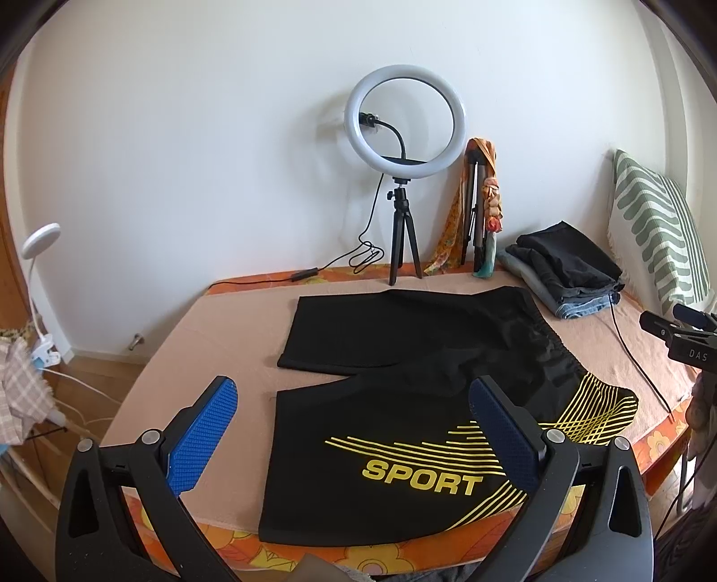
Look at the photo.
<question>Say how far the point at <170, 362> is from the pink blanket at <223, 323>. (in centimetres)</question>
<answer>Looks like 13.5 centimetres.</answer>
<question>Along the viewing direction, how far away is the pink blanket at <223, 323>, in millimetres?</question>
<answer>Approximately 487 millimetres.</answer>
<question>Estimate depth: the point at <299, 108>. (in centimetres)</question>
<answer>The point at <299, 108> sits about 49.7 centimetres away.</answer>
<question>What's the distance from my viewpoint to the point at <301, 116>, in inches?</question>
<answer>20.0 inches, roughly.</answer>
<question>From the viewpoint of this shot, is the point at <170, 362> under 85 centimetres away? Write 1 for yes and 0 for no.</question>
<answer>1</answer>
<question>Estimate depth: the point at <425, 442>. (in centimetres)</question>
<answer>Maybe 24.9 centimetres.</answer>
